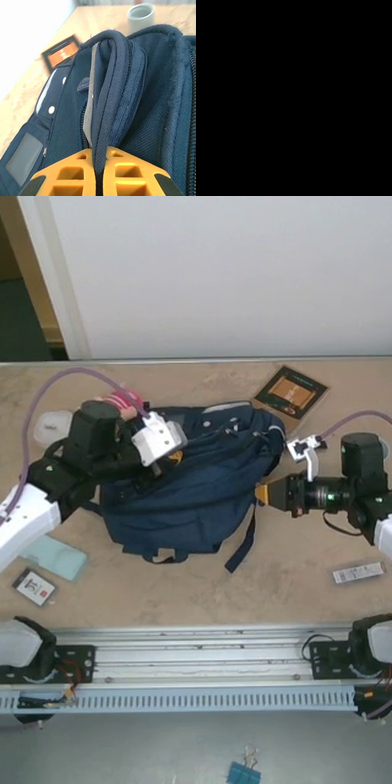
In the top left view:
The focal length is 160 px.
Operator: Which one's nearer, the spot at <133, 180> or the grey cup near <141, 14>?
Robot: the spot at <133, 180>
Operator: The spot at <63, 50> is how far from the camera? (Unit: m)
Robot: ~0.557 meters
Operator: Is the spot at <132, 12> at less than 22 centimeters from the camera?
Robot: no
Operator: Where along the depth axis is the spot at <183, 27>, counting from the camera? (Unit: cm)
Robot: ~48.1 centimeters
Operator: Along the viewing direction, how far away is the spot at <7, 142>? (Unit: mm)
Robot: ~424 millimeters
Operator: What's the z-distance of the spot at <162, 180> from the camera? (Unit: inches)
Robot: ~2.3 inches
